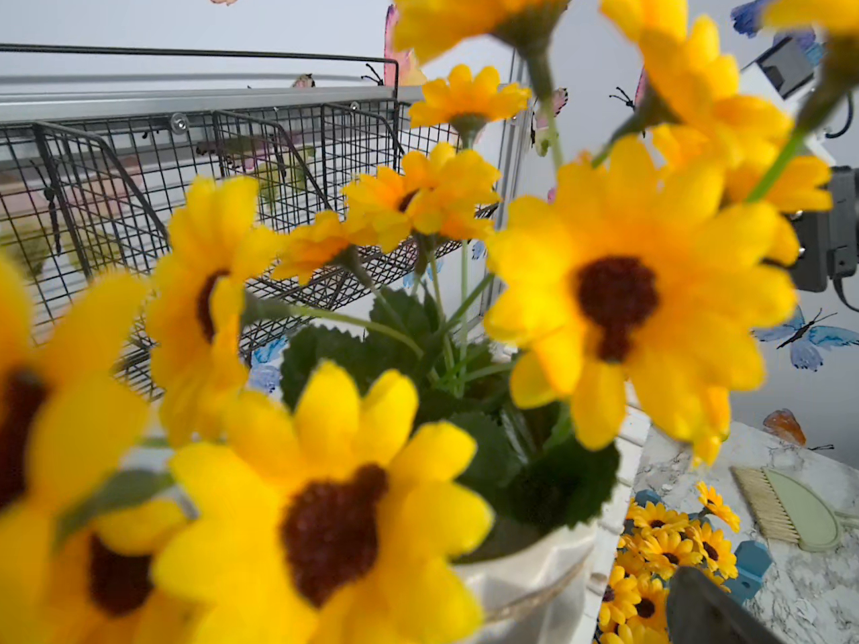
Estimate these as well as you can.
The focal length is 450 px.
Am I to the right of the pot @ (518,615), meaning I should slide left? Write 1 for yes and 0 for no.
0
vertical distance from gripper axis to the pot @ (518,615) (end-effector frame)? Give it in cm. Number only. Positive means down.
0.9
